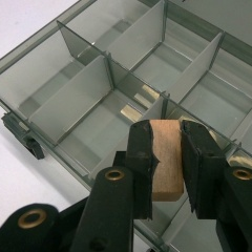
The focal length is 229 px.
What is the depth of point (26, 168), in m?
0.158
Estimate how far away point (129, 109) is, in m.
0.174
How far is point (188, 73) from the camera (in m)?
0.147
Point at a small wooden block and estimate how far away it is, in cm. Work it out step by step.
Position in the image: (167, 162)
Edge pixels: (165, 120), (168, 201)
Apparent span = √((168 - 165)² + (201 - 120)²) = 81 px
Actual span ≈ 3.4 cm
Depth = focal length × actual span / apparent span = 229 × 3.4 / 81 = 9.6 cm
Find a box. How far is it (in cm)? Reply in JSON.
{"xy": [98, 99], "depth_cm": 17.4}
